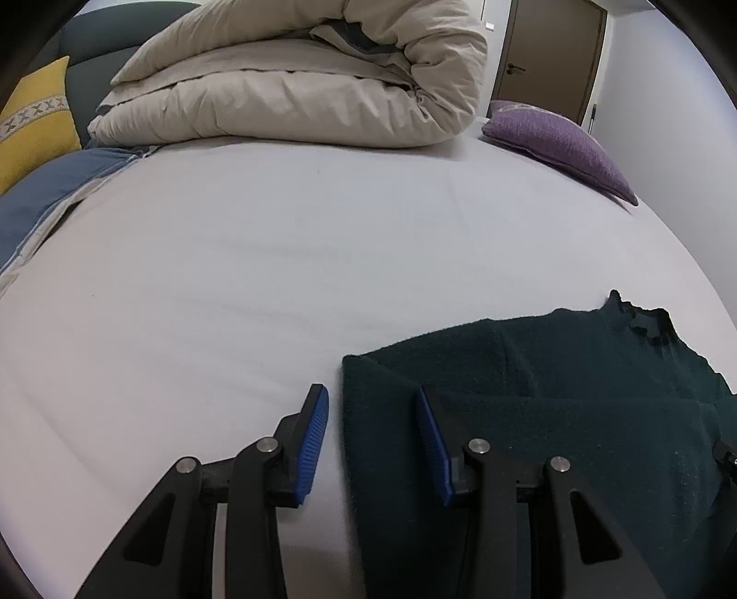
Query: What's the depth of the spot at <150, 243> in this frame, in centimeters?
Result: 18.7 centimeters
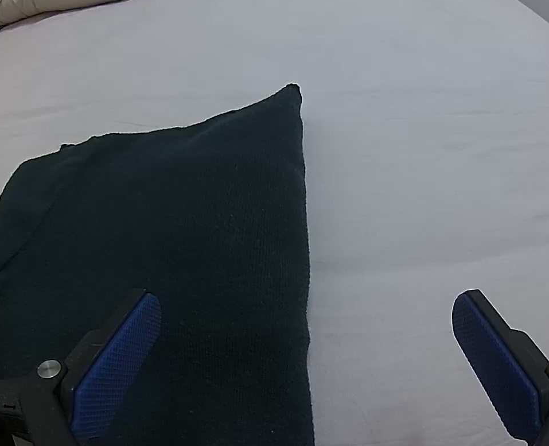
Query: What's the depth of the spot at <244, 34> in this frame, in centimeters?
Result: 56.4 centimeters
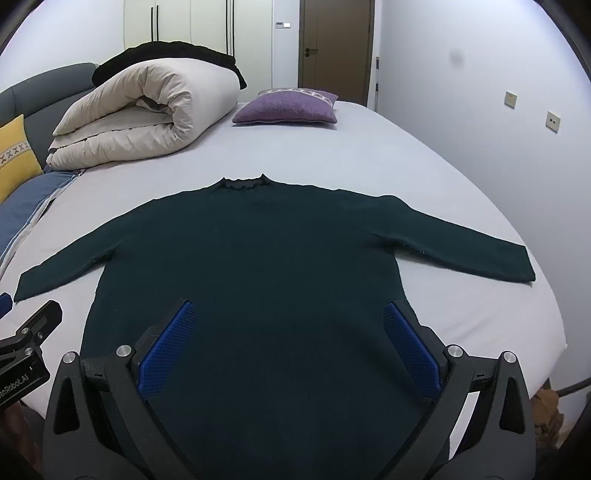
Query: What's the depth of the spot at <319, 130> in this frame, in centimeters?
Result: 78.2 centimeters
